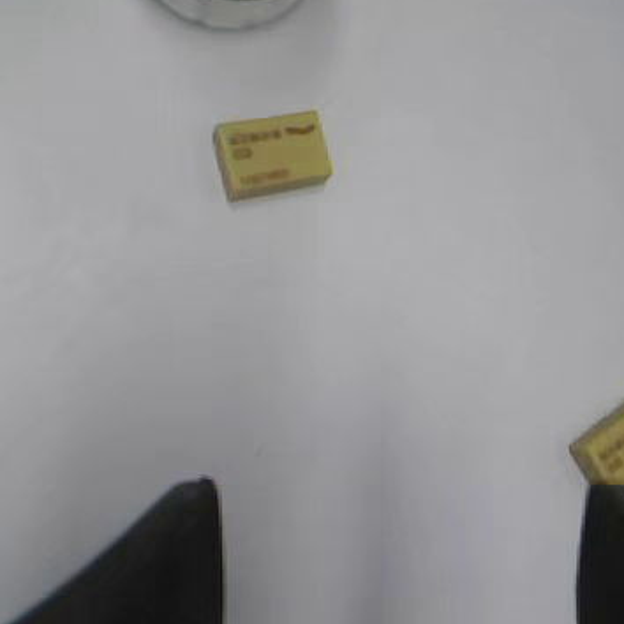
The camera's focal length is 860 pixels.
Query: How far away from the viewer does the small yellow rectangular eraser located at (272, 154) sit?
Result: 252 millimetres, roughly.
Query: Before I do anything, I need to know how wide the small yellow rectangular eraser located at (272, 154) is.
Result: It's about 21 millimetres across.
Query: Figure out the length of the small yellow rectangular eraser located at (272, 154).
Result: 31 millimetres.
